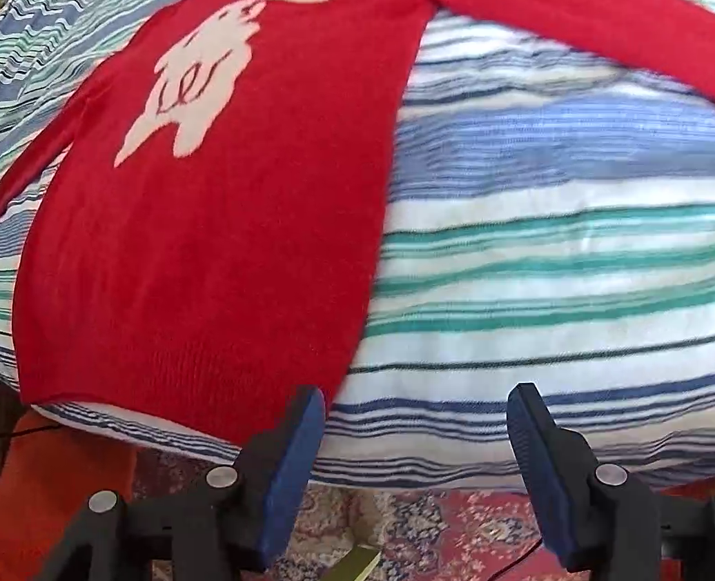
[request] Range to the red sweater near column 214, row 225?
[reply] 21.9 cm.
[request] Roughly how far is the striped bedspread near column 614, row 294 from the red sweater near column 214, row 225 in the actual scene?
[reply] 19.5 cm.
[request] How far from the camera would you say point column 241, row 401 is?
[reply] 18.5 cm.
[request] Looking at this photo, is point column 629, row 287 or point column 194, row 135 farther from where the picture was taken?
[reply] Point column 194, row 135.
